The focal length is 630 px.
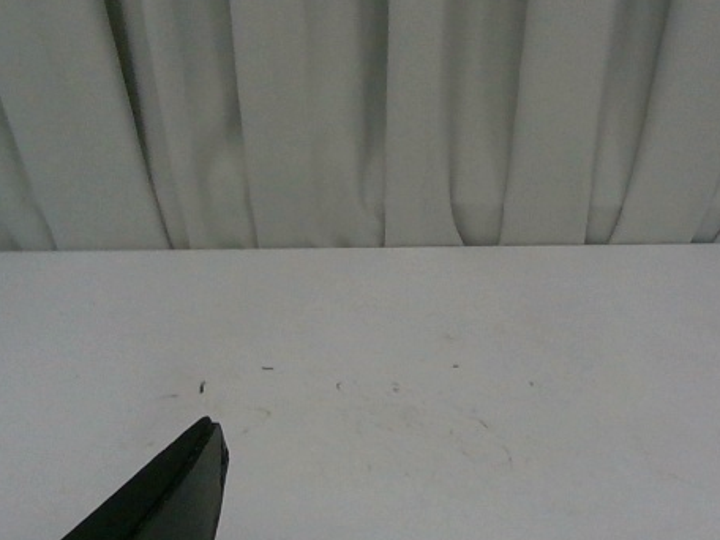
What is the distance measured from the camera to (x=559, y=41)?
1.758 feet

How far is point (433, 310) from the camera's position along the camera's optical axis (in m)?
0.595

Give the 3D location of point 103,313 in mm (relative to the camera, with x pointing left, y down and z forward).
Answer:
(249, 43, 627)

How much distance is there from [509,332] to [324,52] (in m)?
0.297

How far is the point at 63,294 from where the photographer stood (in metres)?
0.664

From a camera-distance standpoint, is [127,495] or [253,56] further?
[253,56]

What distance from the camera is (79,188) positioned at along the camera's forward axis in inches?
25.09

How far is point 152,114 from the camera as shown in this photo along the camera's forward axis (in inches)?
24.12

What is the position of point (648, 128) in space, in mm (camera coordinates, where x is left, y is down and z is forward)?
(-271, -133, 575)

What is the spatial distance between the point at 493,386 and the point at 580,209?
8.89 inches

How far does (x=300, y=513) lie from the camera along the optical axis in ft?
1.286

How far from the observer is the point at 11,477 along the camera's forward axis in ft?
1.419

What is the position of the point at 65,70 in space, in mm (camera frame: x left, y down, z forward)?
(260, -177, 573)

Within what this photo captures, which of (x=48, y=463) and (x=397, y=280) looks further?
(x=397, y=280)

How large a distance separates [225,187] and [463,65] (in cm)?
25.9

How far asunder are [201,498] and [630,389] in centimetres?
45.6

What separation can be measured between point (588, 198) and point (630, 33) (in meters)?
0.153

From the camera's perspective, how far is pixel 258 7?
0.531 metres

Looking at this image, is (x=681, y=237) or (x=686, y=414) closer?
(x=686, y=414)

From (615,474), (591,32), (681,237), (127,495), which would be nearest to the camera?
(127,495)

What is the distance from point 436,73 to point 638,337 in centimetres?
29.5

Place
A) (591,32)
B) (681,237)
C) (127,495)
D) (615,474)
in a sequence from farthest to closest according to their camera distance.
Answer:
(681,237) > (591,32) > (615,474) > (127,495)

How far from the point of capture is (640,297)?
1.992 ft
